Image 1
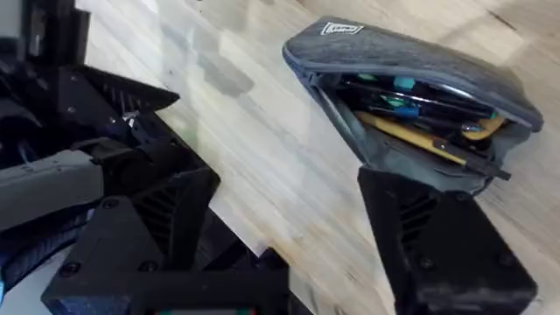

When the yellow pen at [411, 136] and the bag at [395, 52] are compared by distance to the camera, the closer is the bag.
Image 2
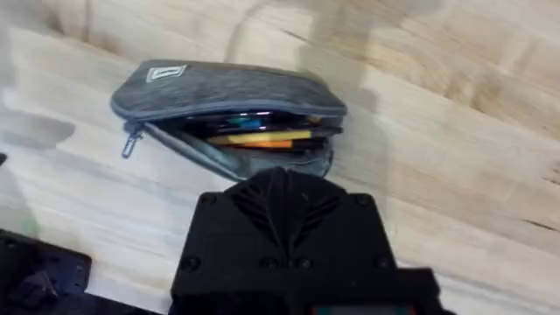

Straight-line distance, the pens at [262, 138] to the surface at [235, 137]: 3 centimeters.
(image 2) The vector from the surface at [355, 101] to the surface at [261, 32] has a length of 13 centimeters.
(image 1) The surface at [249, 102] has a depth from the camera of 44 centimeters.
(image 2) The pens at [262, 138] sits 34 centimeters from the camera.
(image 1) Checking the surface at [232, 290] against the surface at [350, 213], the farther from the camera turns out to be the surface at [350, 213].
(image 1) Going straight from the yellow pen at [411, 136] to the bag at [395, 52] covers 8 centimeters.
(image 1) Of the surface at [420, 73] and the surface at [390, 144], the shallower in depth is the surface at [420, 73].
